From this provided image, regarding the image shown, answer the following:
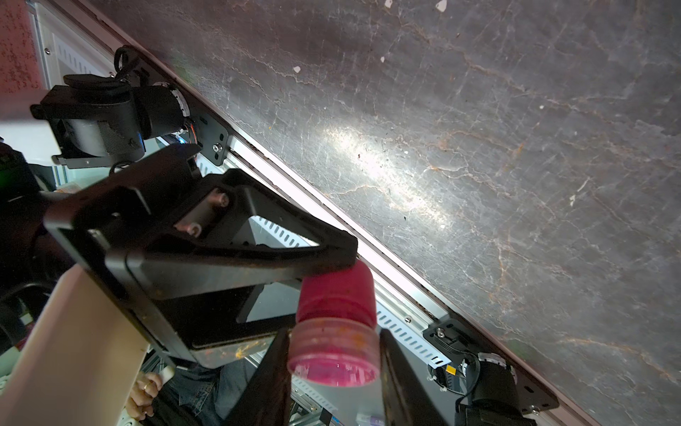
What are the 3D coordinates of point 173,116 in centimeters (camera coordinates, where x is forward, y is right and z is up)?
(33.4, -22.7, 12.0)

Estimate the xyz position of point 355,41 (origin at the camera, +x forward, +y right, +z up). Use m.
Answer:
(0.251, 0.020, 0.164)

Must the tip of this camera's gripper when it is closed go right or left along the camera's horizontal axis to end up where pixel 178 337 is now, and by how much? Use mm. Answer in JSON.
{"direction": "left", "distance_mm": 70}

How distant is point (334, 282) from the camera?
97 millimetres

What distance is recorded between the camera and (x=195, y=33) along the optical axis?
0.312 m

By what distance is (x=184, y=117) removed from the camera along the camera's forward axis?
0.351 m

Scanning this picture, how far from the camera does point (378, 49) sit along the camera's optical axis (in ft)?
0.808

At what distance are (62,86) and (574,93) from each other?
507 millimetres

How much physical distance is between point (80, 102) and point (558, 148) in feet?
1.567

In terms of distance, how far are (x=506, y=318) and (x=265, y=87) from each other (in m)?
0.437

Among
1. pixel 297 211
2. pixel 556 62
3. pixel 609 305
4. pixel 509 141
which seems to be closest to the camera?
pixel 297 211

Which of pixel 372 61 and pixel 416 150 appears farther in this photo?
pixel 416 150

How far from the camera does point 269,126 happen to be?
13.06 inches

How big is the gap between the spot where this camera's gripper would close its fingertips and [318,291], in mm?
21

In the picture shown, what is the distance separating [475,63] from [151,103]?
14.89 inches

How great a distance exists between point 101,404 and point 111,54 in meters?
0.489

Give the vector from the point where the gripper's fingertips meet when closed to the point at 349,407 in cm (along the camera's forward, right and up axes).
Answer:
(49.6, 3.3, -40.8)

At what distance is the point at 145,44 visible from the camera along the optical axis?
0.347 m

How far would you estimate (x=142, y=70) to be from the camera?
1.162 feet

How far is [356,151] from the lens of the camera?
0.302m

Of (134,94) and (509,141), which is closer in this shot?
(509,141)

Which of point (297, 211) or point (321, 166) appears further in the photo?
point (321, 166)

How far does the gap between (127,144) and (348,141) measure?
25.7 centimetres

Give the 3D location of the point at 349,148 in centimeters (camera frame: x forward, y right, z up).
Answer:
(30.4, 1.7, 7.1)

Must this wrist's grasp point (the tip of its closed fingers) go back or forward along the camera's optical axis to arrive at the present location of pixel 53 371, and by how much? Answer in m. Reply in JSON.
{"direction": "back", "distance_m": 0.020}

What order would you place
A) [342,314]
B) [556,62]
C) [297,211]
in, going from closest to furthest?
[342,314] < [297,211] < [556,62]

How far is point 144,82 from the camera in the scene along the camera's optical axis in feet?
1.185
